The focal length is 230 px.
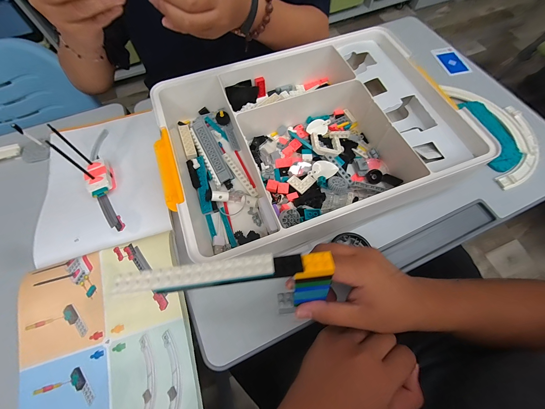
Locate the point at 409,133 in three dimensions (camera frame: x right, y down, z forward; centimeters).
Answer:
(21.9, -11.3, 37.1)

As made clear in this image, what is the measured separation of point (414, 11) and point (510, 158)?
1.775 meters

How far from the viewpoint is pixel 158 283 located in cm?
17.6

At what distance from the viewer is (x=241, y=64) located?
38.4 cm

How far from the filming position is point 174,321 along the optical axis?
286mm

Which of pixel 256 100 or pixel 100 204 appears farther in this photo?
pixel 256 100

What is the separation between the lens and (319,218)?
0.278 m

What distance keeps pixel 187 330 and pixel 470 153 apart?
460 mm

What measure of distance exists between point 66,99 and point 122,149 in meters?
0.315

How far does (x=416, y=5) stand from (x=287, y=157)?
6.285 ft

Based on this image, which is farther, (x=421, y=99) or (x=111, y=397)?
(x=421, y=99)

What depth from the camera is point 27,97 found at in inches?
21.45

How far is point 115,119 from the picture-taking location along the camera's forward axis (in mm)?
439

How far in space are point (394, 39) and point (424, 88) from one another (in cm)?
10.9

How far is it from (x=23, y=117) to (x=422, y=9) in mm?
2184

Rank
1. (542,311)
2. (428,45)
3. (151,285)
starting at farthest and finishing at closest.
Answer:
(428,45)
(542,311)
(151,285)

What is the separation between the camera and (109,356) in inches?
10.82

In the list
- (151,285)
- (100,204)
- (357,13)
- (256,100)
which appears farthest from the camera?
(357,13)

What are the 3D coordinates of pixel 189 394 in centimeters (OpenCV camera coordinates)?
(-9.3, 21.4, 26.2)

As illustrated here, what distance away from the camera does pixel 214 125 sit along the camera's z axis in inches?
16.16

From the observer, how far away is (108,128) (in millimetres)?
430

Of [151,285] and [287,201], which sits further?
[287,201]

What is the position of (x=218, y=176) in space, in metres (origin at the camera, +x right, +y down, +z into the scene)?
(-0.084, -0.043, 0.359)
